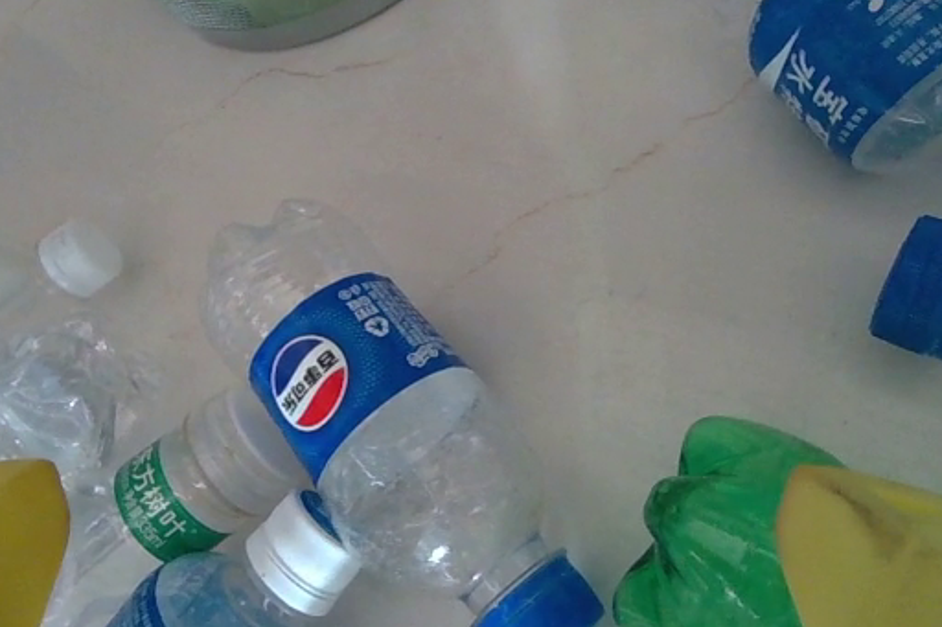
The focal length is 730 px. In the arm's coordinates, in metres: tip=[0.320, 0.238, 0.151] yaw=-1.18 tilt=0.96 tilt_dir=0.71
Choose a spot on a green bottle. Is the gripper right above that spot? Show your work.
Green bottle: pixel (703, 607)
Where the gripper would land: (609, 539)
Gap right in the image ≈ 0.026 m
Gap up in the image ≈ -0.015 m
Image right, in the arm's axes = (cos(yaw), sin(yaw)) = (cos(-1.18), sin(-1.18)) = (0.381, -0.925)
Image up, in the arm's axes = (-sin(yaw), cos(yaw)) = (0.925, 0.381)
Move = gap right × image right + gap up × image up = 0.026 × (0.381, -0.925) + (-0.015) × (0.925, 0.381) = (-0.004, -0.030) m
Target = tip + move = (0.320, 0.238) + (-0.004, -0.030) = (0.316, 0.208) m
Distance to move = √((-0.004)² + (-0.030)²) = 0.030 m
Lined up (within 0.02 m)? 0.030 ≥ 0.02, so no
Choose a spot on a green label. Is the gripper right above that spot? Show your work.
Green label: pixel (160, 521)
Where the gripper would land: (609, 539)
Gap right in the image ≈ -0.128 m
Gap up in the image ≈ 0.004 m
Image right, in the arm's axes = (cos(yaw), sin(yaw)) = (cos(-1.18), sin(-1.18)) = (0.381, -0.925)
Image up, in the arm's axes = (-sin(yaw), cos(yaw)) = (0.925, 0.381)
Move = gap right × image right + gap up × image up = -0.128 × (0.381, -0.925) + 0.004 × (0.925, 0.381) = (-0.045, 0.120) m
Target = tip + move = (0.320, 0.238) + (-0.045, 0.120) = (0.275, 0.358) m
Distance to move = √((-0.045)² + 0.120²) = 0.128 m
Lined up (within 0.02 m)? 0.128 ≥ 0.02, so no
